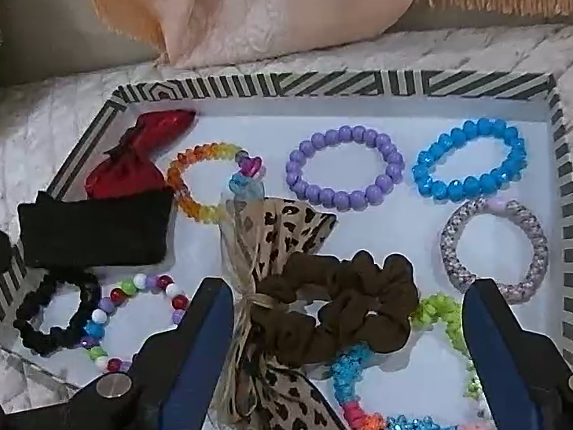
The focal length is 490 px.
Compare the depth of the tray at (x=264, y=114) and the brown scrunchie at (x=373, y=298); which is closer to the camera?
The brown scrunchie is the nearer one.
